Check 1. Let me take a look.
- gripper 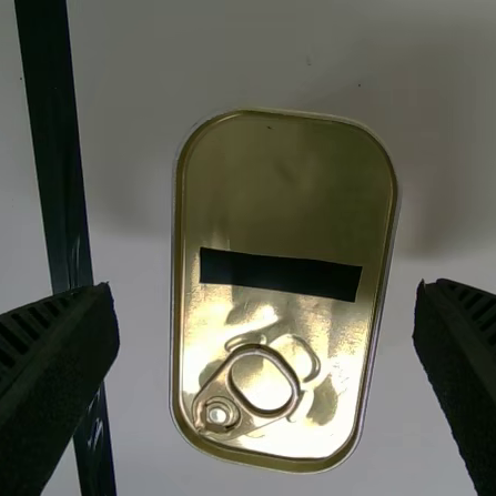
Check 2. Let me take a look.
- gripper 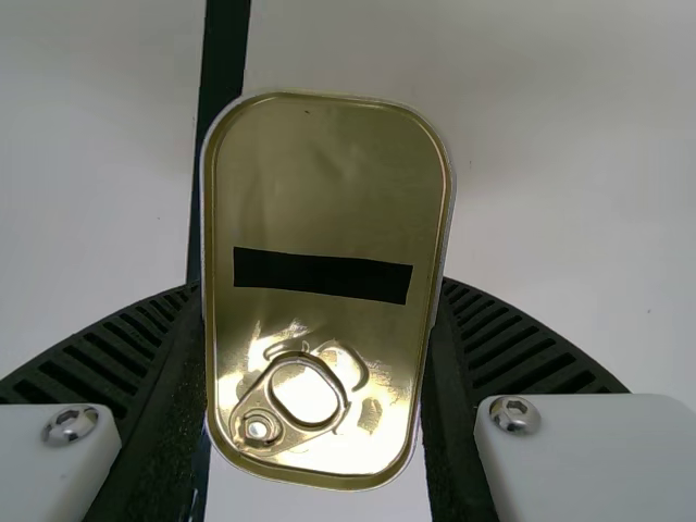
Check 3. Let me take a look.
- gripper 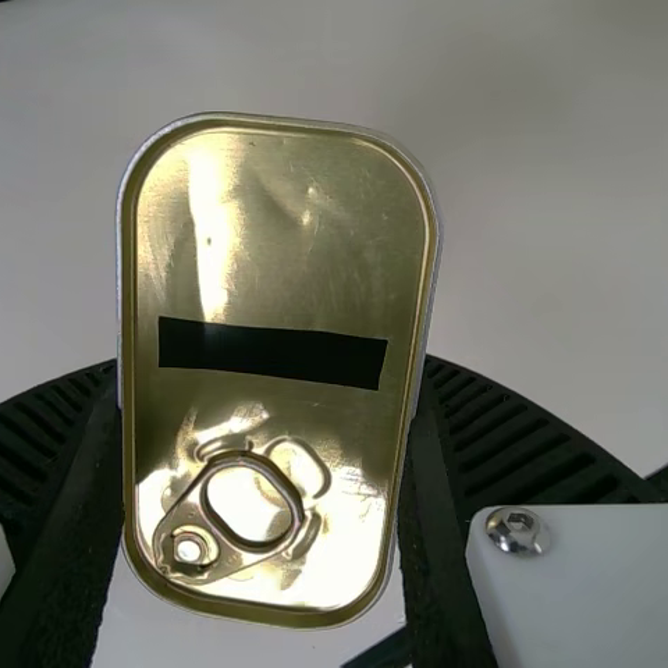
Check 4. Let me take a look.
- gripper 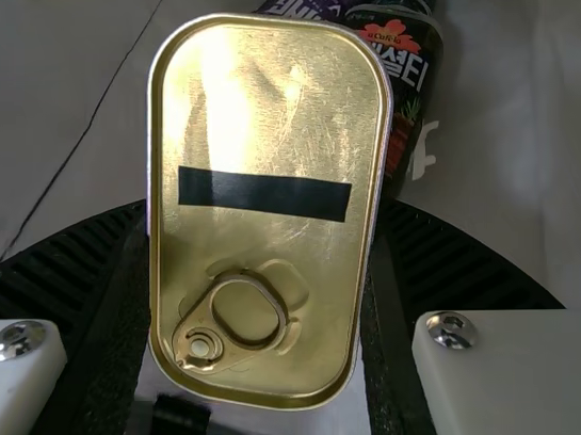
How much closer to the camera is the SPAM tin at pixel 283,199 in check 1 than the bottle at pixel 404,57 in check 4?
11.3 centimeters

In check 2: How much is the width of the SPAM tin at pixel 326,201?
5.4 centimeters

